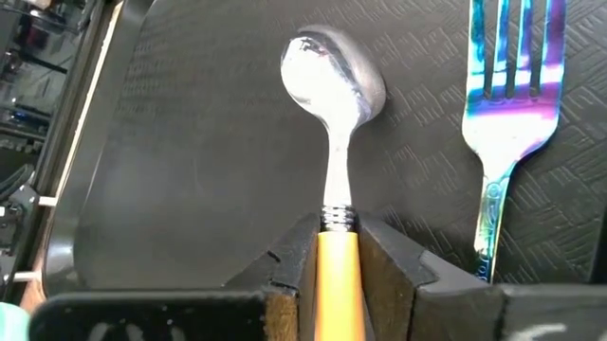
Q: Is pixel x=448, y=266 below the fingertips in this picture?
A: Yes.
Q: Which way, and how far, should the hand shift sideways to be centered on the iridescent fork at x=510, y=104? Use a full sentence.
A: To line the gripper up with the iridescent fork at x=510, y=104, it needs to move 53 millimetres right.
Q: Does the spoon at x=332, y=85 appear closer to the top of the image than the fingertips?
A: Yes.
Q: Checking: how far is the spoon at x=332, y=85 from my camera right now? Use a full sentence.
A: Relative to the camera, the spoon at x=332, y=85 sits at a depth of 110 millimetres.
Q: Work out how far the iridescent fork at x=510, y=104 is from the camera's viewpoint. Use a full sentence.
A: From the viewpoint of this photo, the iridescent fork at x=510, y=104 is 96 millimetres away.
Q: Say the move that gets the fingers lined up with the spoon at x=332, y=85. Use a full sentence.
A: Pointing the fingers straight at the spoon at x=332, y=85 calls for a shift of 2 millimetres left and 45 millimetres up.
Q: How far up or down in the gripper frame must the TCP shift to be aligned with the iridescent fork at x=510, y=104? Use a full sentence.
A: In the gripper frame, the vertical correction needed to align with the iridescent fork at x=510, y=104 is 41 millimetres up.
